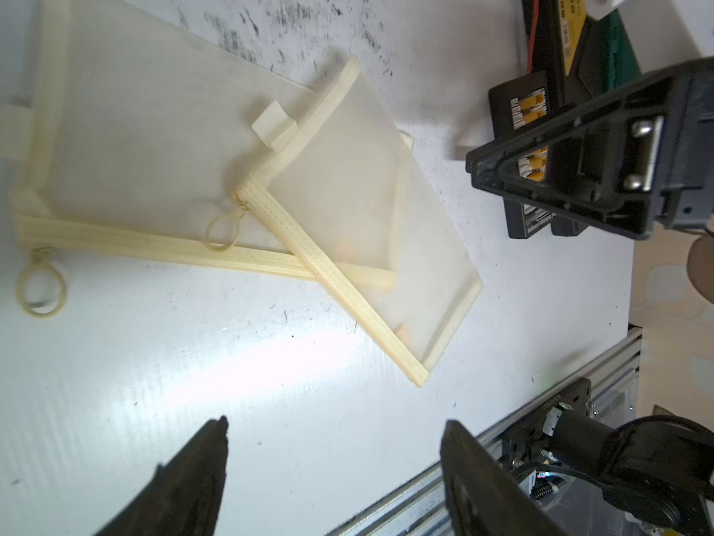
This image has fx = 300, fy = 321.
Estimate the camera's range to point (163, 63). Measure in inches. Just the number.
6.2
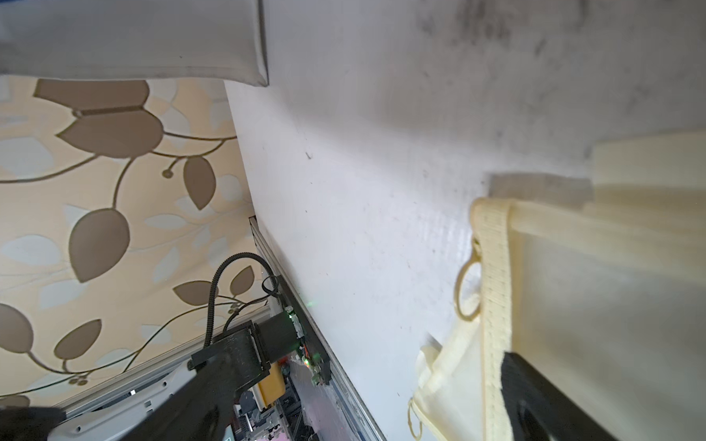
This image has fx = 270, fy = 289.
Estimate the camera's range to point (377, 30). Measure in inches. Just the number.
4.9
